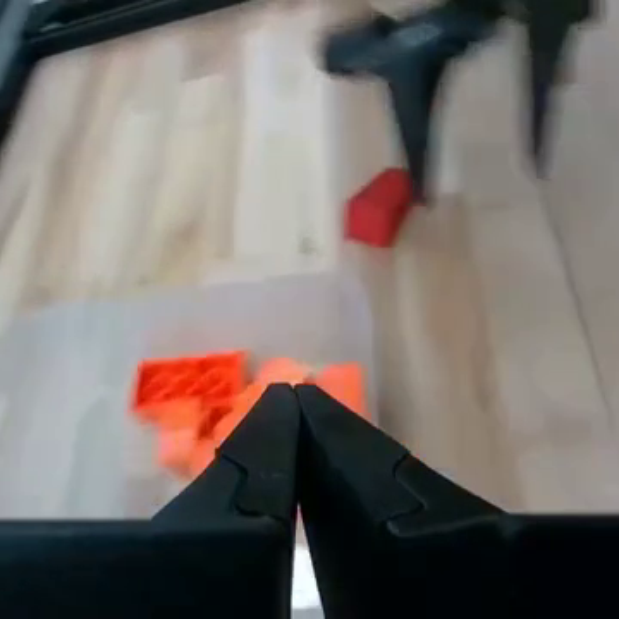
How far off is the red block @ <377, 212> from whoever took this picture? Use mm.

346 mm.

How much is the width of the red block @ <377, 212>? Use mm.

36 mm.

